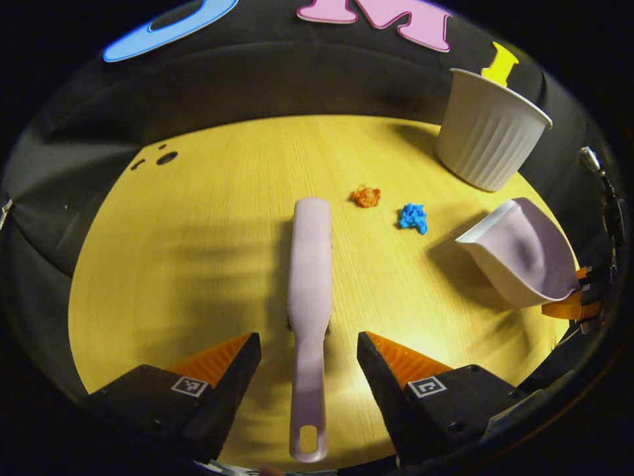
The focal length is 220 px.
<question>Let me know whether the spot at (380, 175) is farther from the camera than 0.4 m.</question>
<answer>no</answer>
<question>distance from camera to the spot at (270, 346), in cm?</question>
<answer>It's roughly 16 cm from the lens.</answer>
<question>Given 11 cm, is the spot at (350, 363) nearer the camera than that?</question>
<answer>no</answer>
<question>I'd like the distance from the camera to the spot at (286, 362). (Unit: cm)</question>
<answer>15 cm, roughly.</answer>
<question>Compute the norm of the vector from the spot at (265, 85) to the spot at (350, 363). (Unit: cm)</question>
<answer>Around 50 cm.</answer>
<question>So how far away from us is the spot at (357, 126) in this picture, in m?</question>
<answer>The depth is 0.39 m.</answer>
